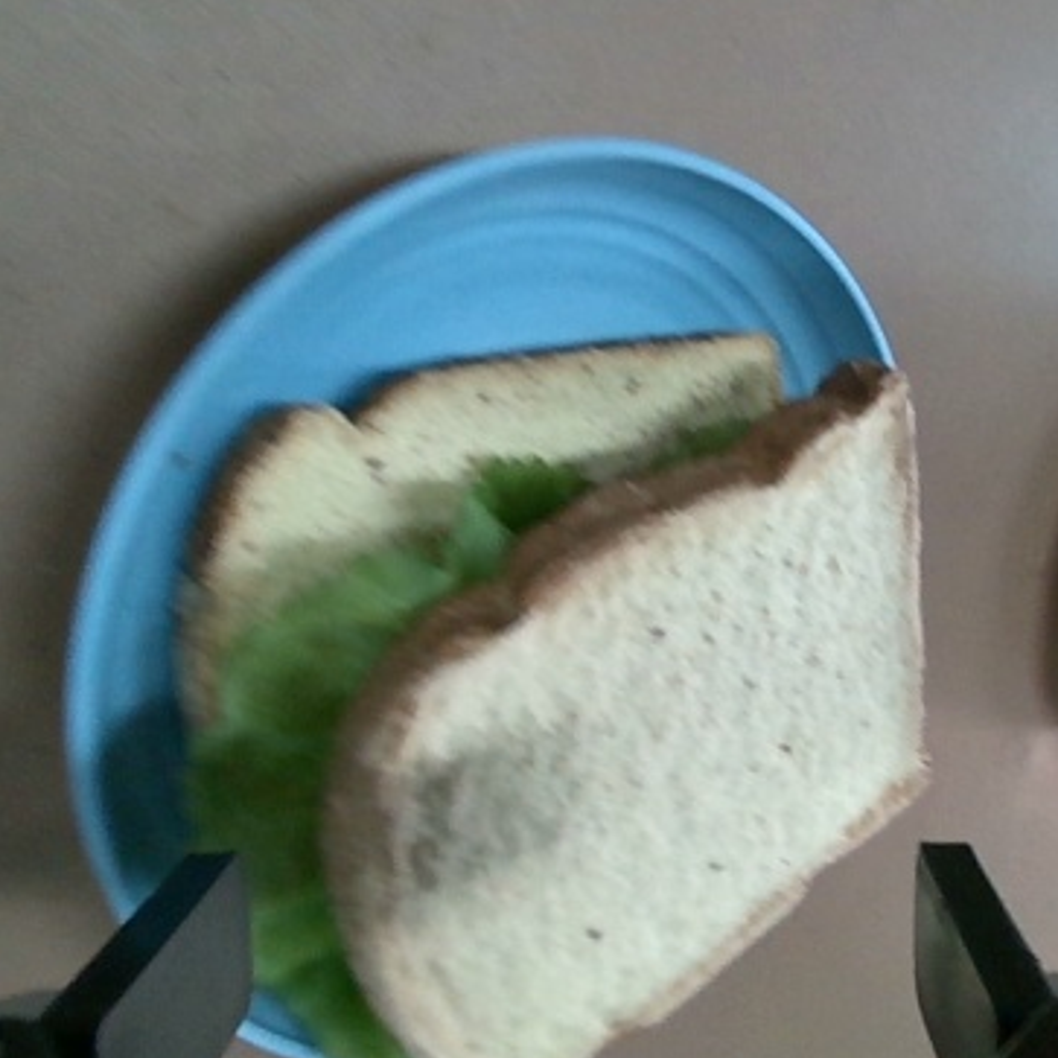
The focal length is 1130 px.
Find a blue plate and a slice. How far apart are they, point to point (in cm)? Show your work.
Blue plate: at (569, 243), depth ≈ 23.2 cm
Slice: at (607, 762), depth ≈ 21.3 cm
Difference across the image ≈ 10.2 cm
Depth difference = 23.2 − 21.3 = 1.9 cm
Straight-line distance = √(difference across the image² + depth difference²) = √(10.2² + 1.9²) = 10.4 cm
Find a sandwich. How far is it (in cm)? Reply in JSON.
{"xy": [549, 645], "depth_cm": 20.1}
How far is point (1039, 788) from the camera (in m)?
0.426
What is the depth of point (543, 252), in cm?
23.0
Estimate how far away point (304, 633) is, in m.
0.204
